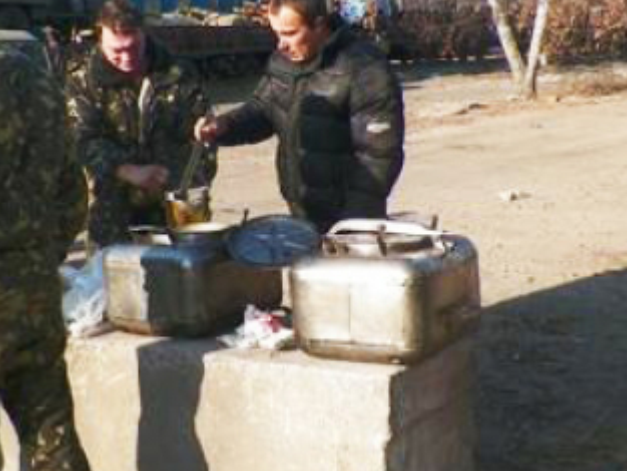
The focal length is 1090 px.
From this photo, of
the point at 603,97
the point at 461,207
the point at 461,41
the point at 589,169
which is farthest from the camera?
the point at 461,41

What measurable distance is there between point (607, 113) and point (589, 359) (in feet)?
41.6

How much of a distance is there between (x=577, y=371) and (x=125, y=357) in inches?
88.4

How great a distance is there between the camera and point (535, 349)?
5.09m

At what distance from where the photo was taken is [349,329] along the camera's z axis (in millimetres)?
2962

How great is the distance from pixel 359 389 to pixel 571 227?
5367 mm

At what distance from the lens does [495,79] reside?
25.7 metres

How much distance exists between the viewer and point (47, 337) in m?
2.81

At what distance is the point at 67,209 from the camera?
2920 mm

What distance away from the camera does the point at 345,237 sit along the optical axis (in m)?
3.08

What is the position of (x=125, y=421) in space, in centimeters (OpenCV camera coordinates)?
(-57, 56, 334)

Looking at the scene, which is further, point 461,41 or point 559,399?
point 461,41

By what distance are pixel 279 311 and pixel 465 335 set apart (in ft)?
1.94

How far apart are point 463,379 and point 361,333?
0.51m

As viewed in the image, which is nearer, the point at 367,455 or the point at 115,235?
the point at 367,455

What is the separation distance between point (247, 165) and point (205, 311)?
8.61 m

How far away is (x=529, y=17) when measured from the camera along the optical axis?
21733mm

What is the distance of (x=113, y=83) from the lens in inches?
156

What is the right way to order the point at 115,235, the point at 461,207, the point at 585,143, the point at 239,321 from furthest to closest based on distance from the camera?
1. the point at 585,143
2. the point at 461,207
3. the point at 115,235
4. the point at 239,321

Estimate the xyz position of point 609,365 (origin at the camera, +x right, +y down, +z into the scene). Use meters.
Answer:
(1.27, 0.55, 4.85)

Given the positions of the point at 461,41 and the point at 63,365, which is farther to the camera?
the point at 461,41

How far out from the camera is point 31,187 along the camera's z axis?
107 inches

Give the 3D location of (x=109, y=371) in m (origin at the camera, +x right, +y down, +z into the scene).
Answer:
(-0.62, 0.41, 3.34)
